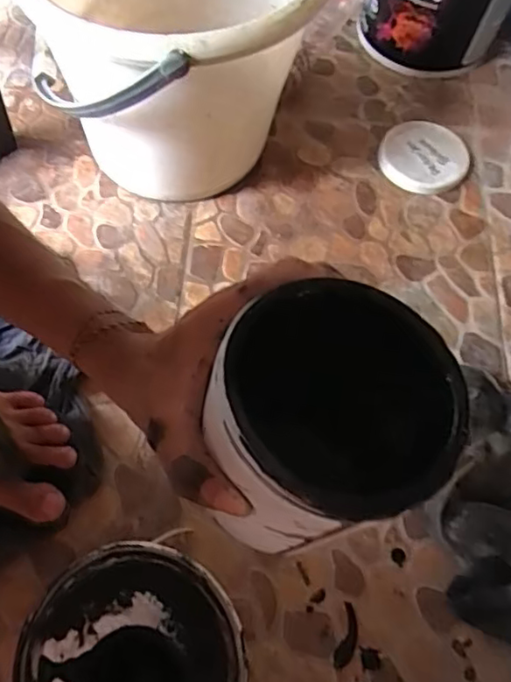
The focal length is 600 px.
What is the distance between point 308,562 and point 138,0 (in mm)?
597

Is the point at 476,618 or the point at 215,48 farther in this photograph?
the point at 476,618

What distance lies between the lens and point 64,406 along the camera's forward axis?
56.3cm

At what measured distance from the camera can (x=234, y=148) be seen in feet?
1.92

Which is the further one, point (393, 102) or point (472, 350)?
point (393, 102)

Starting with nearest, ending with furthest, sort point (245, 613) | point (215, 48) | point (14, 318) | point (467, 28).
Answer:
point (14, 318) < point (215, 48) < point (245, 613) < point (467, 28)

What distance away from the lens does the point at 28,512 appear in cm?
49.3

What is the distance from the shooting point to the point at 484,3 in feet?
2.29

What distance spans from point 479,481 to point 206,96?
0.40 meters

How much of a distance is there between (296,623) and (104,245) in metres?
0.41

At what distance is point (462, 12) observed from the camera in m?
0.71

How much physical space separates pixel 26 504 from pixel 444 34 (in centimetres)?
69.6

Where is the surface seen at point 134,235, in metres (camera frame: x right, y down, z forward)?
(-0.137, -0.119, 0.657)

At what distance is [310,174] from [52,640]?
544 millimetres

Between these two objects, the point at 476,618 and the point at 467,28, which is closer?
the point at 476,618

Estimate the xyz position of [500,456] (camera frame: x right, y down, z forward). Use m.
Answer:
(0.208, 0.097, 0.560)

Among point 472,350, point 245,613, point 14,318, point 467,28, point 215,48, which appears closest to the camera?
point 14,318

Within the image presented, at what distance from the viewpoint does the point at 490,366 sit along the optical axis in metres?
0.63

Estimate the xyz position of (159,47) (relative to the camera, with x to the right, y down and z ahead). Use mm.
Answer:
(-73, -223, 439)

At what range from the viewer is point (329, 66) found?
2.593ft

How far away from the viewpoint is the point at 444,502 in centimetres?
53.4

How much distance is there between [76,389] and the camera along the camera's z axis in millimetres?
569

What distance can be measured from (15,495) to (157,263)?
0.918 feet
